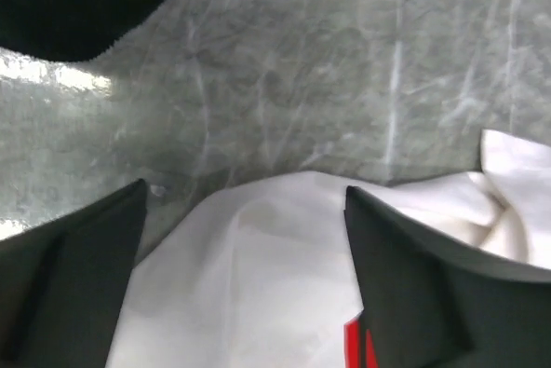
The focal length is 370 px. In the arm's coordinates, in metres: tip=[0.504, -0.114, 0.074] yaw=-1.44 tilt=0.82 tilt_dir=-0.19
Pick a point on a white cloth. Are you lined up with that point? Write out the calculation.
White cloth: pixel (248, 288)
Spot straight below the gripper: (215, 167)
Offset right in the image ≈ 0.020 m
Offset up in the image ≈ -0.077 m
Image right, in the arm's axes = (cos(yaw), sin(yaw)) = (cos(-1.44), sin(-1.44)) = (0.130, -0.991)
Image up, in the arm's axes = (-sin(yaw), cos(yaw)) = (0.991, 0.130)
Move = offset right · image right + offset up · image up = 0.020 · (0.130, -0.991) + (-0.077) · (0.991, 0.130) = (-0.074, -0.030) m
Goal = tip + move = (0.504, -0.114) + (-0.074, -0.030) = (0.430, -0.144) m
Length of the move = √((-0.074)² + (-0.030)²) = 0.080 m
Lined up (within 0.02 m)? 0.080 ≥ 0.02, so no
